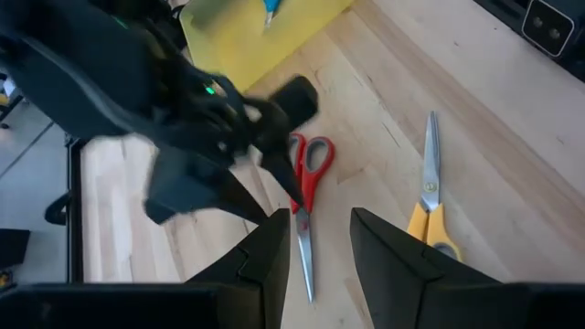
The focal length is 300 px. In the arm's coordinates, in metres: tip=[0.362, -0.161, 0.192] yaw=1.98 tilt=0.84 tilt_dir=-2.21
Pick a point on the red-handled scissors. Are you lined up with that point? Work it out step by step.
Red-handled scissors: pixel (309, 170)
Going straight down, the gripper lands at: (412, 253)
Error right in the image: about -0.103 m
Error up in the image: about 0.099 m
Image right, in the arm's axes = (cos(yaw), sin(yaw)) = (cos(1.98), sin(1.98)) = (-0.398, 0.917)
Image up, in the arm's axes = (-sin(yaw), cos(yaw)) = (-0.917, -0.398)
Move = error right * image right + error up * image up = -0.103 * (-0.398, 0.917) + 0.099 * (-0.917, -0.398) = (-0.050, -0.134) m
Goal = tip + move = (0.362, -0.161) + (-0.050, -0.134) = (0.312, -0.295) m
Length of the move = sqrt((-0.050)^2 + (-0.134)^2) = 0.143 m
Lined up (within 0.02 m)? 0.143 >= 0.02, so no
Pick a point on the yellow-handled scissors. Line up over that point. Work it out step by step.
Yellow-handled scissors: pixel (427, 219)
Going straight down, the gripper lands at: (412, 253)
Error right in the image: about 0.018 m
Error up in the image: about 0.029 m
Image right, in the arm's axes = (cos(yaw), sin(yaw)) = (cos(1.98), sin(1.98)) = (-0.398, 0.917)
Image up, in the arm's axes = (-sin(yaw), cos(yaw)) = (-0.917, -0.398)
Move = error right * image right + error up * image up = 0.018 * (-0.398, 0.917) + 0.029 * (-0.917, -0.398) = (-0.034, 0.005) m
Goal = tip + move = (0.362, -0.161) + (-0.034, 0.005) = (0.328, -0.156) m
Length of the move = sqrt((-0.034)^2 + 0.005^2) = 0.034 m
Already lined up (within 0.02 m)? 0.034 >= 0.02, so no
